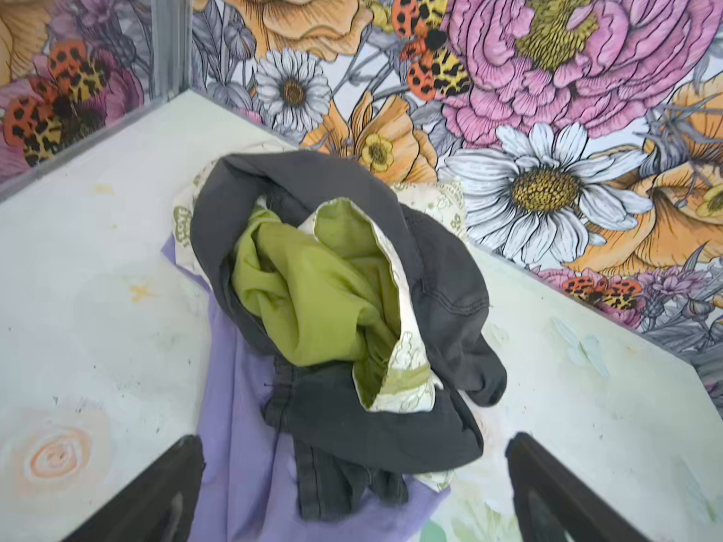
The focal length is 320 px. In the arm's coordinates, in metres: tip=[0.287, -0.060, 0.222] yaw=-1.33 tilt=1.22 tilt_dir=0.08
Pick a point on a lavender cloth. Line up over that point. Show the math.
Lavender cloth: at (250, 528)
Going straight down, the gripper lands at: (249, 523)
Gap right in the picture: about 0.000 m
Gap up in the picture: about -0.002 m
Picture right, in the arm's axes = (cos(yaw), sin(yaw)) = (cos(-1.33), sin(-1.33)) = (0.238, -0.971)
Picture up, in the arm's axes = (-sin(yaw), cos(yaw)) = (0.971, 0.238)
Move = gap right * picture right + gap up * picture up = 0.000 * (0.238, -0.971) + (-0.002) * (0.971, 0.238) = (-0.002, 0.000) m
New position = tip + move = (0.287, -0.060) + (-0.002, 0.000) = (0.285, -0.060) m
Distance to move = sqrt((-0.002)^2 + 0.000^2) = 0.002 m
Already lined up (within 0.02 m)? 0.002 < 0.02, so yes
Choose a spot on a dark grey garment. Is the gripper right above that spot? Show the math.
Dark grey garment: at (404, 443)
Going straight down, the gripper lands at: (249, 523)
Gap right in the picture: about 0.110 m
Gap up in the picture: about 0.050 m
Picture right, in the arm's axes = (cos(yaw), sin(yaw)) = (cos(-1.33), sin(-1.33)) = (0.238, -0.971)
Picture up, in the arm's axes = (-sin(yaw), cos(yaw)) = (0.971, 0.238)
Move = gap right * picture right + gap up * picture up = 0.110 * (0.238, -0.971) + 0.050 * (0.971, 0.238) = (0.075, -0.095) m
New position = tip + move = (0.287, -0.060) + (0.075, -0.095) = (0.362, -0.155) m
Distance to move = sqrt(0.075^2 + (-0.095)^2) = 0.121 m
Lined up (within 0.02 m)? 0.121 >= 0.02, so no
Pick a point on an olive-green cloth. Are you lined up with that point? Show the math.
Olive-green cloth: at (319, 290)
Going straight down, the gripper lands at: (249, 523)
Gap right in the picture: about 0.006 m
Gap up in the picture: about 0.115 m
Picture right, in the arm's axes = (cos(yaw), sin(yaw)) = (cos(-1.33), sin(-1.33)) = (0.238, -0.971)
Picture up, in the arm's axes = (-sin(yaw), cos(yaw)) = (0.971, 0.238)
Move = gap right * picture right + gap up * picture up = 0.006 * (0.238, -0.971) + 0.115 * (0.971, 0.238) = (0.113, 0.022) m
New position = tip + move = (0.287, -0.060) + (0.113, 0.022) = (0.400, -0.038) m
Distance to move = sqrt(0.113^2 + 0.022^2) = 0.115 m
Lined up (within 0.02 m)? 0.115 >= 0.02, so no
